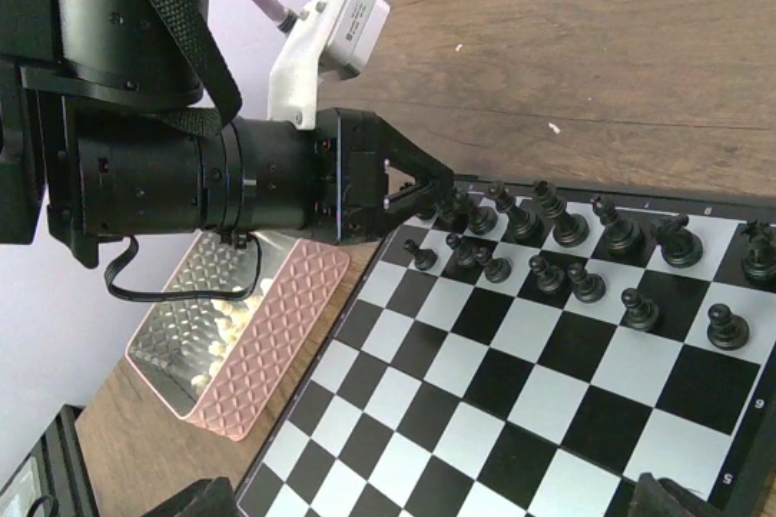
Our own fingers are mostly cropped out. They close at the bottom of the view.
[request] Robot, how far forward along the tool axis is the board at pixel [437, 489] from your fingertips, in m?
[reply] 0.145 meters
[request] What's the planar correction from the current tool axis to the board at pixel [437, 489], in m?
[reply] right 0.003 meters; down 0.129 meters
